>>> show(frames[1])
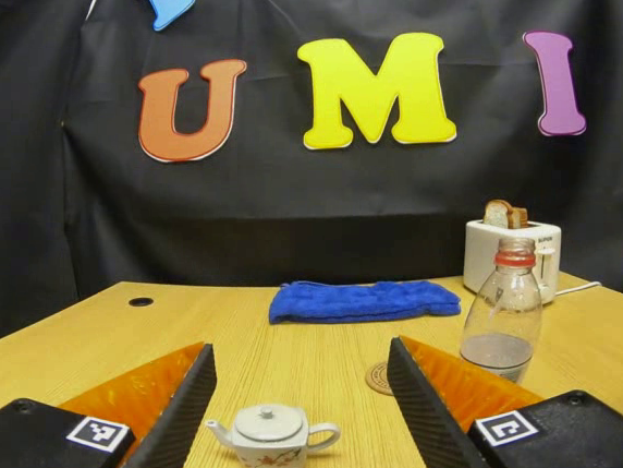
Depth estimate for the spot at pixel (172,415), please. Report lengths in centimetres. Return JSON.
{"estimate_cm": 9}

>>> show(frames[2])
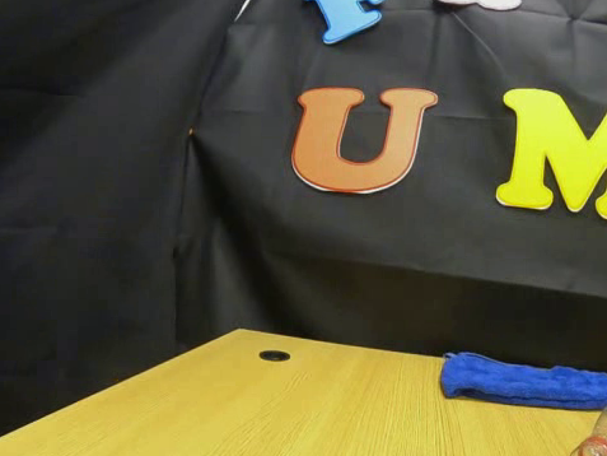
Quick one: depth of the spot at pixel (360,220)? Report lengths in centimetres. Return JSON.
{"estimate_cm": 80}

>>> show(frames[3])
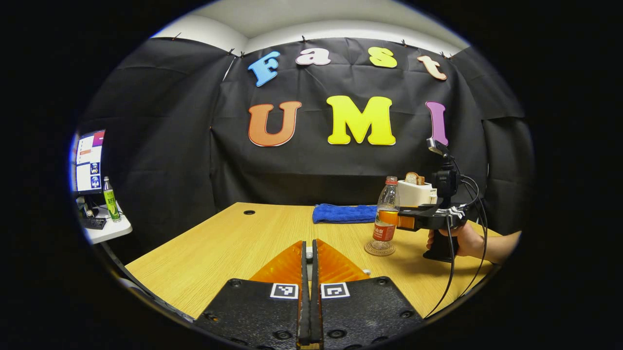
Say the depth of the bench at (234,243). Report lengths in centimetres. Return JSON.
{"estimate_cm": 36}

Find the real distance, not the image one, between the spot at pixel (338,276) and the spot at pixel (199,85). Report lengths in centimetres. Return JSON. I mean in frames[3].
{"estimate_cm": 111}

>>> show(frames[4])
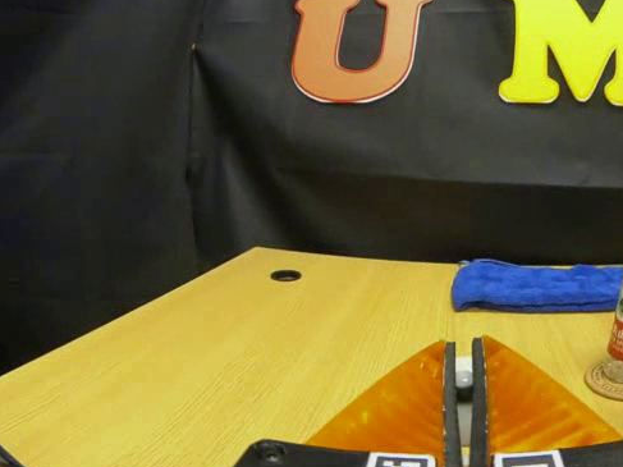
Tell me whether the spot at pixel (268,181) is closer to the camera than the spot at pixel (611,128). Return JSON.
{"estimate": false}

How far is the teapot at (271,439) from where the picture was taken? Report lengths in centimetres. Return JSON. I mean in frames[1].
{"estimate_cm": 20}

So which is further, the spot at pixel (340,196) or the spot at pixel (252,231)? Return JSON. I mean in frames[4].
{"estimate": "spot at pixel (252,231)"}

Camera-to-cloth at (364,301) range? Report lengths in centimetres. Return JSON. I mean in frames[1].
{"estimate_cm": 59}

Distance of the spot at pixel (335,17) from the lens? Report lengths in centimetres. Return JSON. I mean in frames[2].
{"estimate_cm": 99}

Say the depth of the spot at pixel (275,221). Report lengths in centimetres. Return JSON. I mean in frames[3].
{"estimate_cm": 55}

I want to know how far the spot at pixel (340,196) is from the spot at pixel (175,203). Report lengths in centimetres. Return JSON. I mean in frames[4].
{"estimate_cm": 39}

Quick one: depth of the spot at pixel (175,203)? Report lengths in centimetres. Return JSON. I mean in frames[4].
{"estimate_cm": 90}

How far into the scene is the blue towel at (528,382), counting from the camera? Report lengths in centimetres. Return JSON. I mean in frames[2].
{"estimate_cm": 48}

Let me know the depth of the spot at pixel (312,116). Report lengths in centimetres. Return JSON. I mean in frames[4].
{"estimate_cm": 80}

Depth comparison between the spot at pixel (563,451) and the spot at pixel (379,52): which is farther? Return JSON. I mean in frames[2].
{"estimate": "spot at pixel (379,52)"}

